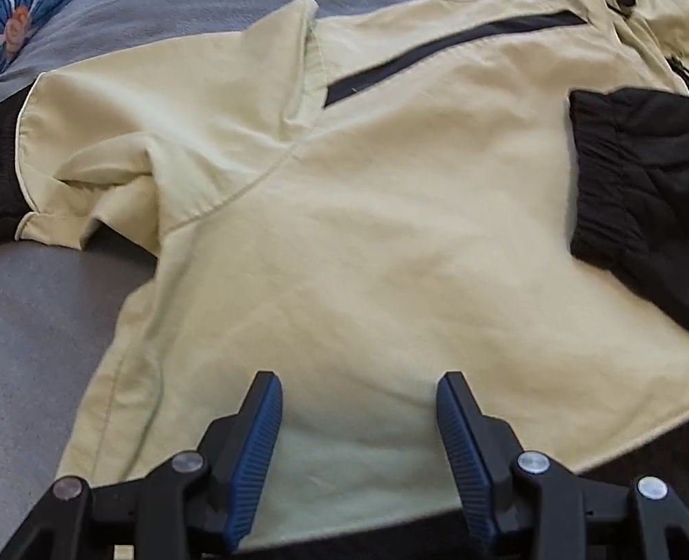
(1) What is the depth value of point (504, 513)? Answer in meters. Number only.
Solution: 0.066
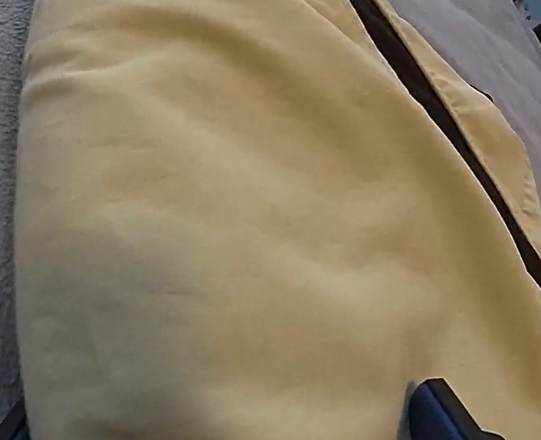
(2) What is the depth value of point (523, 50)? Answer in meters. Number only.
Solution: 0.540
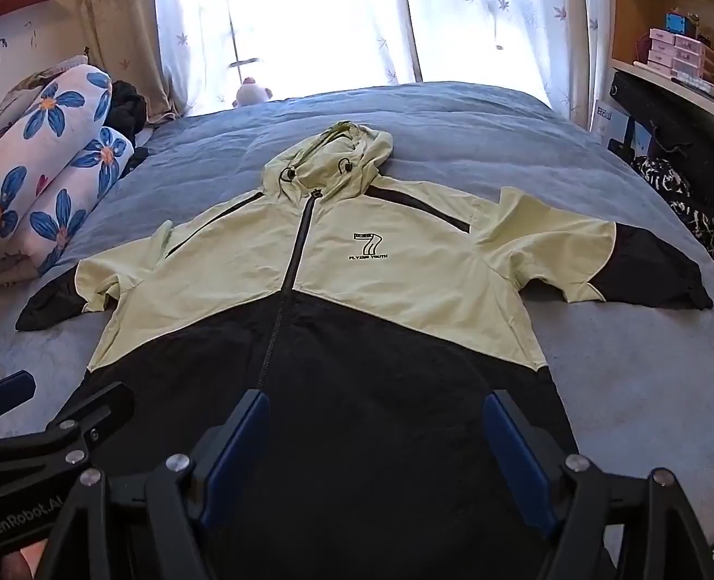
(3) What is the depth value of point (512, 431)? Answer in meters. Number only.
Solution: 0.083
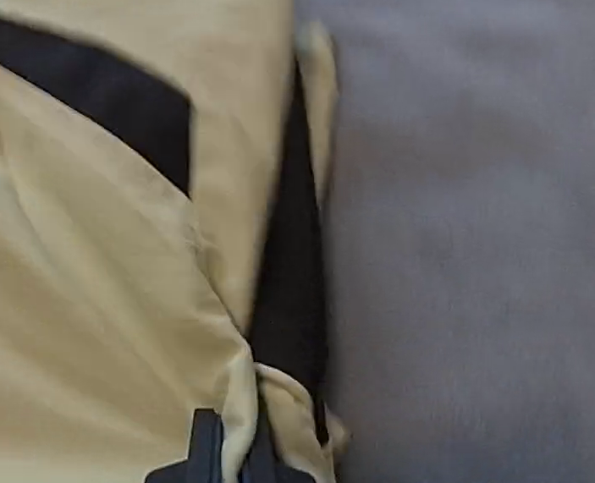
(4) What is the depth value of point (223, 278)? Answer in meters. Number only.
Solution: 0.134
